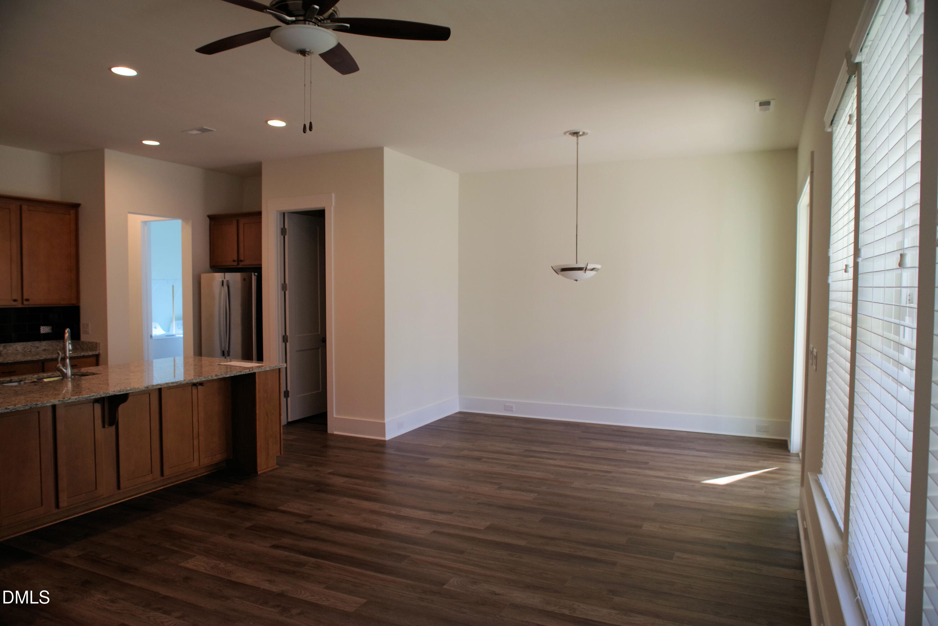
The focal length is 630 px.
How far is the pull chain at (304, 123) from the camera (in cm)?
275.4
